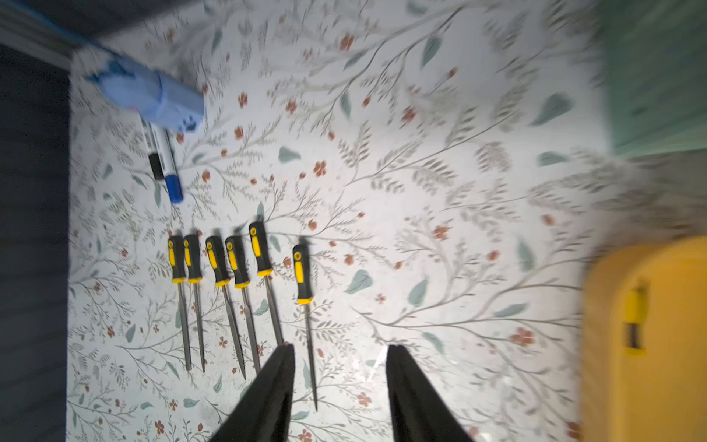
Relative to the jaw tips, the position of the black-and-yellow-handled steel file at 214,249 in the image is higher.
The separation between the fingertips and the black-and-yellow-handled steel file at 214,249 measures 11.3 inches.
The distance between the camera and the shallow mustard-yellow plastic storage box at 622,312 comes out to 5.6 inches.
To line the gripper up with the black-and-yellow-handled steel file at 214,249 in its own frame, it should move 6.7 inches left and 3.7 inches down.
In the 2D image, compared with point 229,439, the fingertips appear higher.
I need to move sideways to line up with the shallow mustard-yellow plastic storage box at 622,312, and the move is 6.4 inches right.
